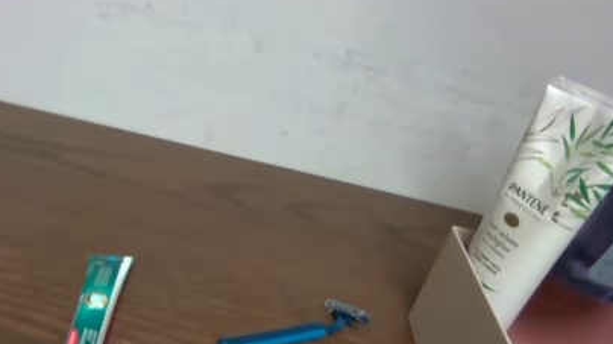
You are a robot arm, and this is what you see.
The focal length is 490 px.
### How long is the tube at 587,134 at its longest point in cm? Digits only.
12.9

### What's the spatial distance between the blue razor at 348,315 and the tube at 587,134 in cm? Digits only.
20.5

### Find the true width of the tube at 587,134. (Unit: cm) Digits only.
5.3

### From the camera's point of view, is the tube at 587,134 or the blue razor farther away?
blue razor

